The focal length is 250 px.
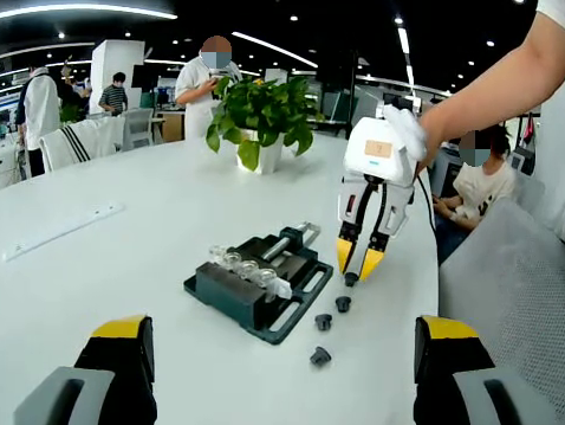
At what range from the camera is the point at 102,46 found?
9.825 feet

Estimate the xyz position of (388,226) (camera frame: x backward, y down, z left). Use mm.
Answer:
(-274, 16, -124)

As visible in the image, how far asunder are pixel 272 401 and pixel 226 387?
0.041 meters

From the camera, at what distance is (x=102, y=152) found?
874 mm

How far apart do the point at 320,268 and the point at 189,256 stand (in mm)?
190

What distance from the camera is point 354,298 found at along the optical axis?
29.4cm

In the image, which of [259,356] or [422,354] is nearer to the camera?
[422,354]

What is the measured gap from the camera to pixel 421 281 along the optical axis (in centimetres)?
33.4

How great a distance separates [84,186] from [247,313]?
25.91 inches

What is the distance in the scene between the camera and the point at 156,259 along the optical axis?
324 millimetres

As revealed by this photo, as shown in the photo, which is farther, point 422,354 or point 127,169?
point 127,169

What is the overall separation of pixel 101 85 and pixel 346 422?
521.4 centimetres

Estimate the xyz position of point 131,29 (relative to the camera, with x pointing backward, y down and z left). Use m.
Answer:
(-3.170, -3.570, 2.893)

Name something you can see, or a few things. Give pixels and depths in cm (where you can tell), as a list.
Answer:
- white power strip [64,231]: 34.3 cm
- dark vise [236,295]: 22.8 cm
- grey mesh chair [531,295]
- potted plant [260,116]: 65.6 cm

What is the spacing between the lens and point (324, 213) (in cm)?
53.3

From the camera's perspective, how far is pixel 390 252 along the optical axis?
40.6cm

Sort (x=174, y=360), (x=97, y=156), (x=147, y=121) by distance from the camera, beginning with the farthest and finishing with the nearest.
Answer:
(x=147, y=121)
(x=97, y=156)
(x=174, y=360)

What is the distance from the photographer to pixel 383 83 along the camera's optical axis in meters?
4.741
